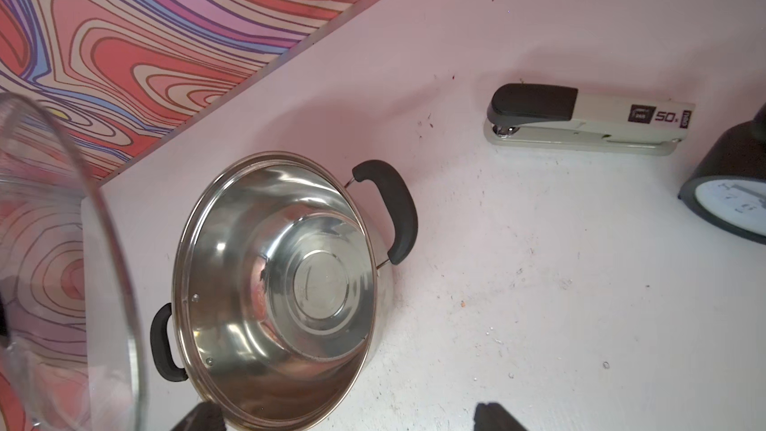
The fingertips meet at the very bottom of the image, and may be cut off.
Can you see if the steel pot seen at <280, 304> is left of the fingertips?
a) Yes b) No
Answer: a) Yes
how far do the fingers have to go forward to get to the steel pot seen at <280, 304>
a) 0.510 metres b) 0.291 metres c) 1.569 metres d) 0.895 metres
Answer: b) 0.291 metres
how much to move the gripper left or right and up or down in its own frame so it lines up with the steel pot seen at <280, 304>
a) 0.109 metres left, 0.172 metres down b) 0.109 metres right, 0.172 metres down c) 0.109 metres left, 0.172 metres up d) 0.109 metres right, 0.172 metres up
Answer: a) 0.109 metres left, 0.172 metres down
